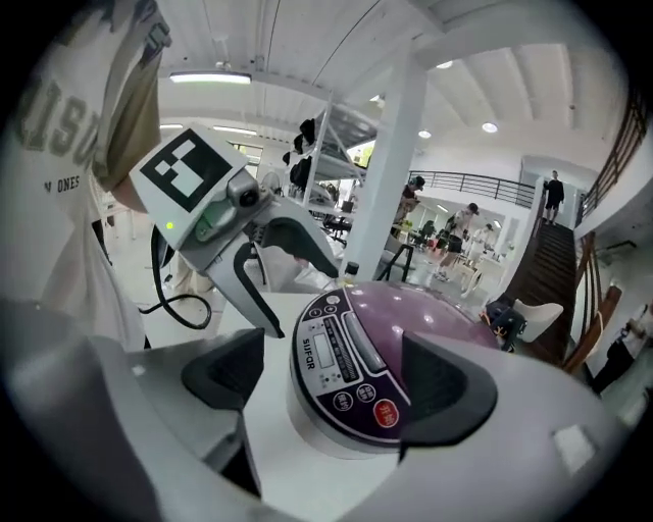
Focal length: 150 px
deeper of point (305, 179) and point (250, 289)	Point (305, 179)
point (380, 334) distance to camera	156 millimetres
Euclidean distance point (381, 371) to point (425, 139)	8911 millimetres
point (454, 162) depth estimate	4682 millimetres
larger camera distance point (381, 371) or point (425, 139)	Point (425, 139)
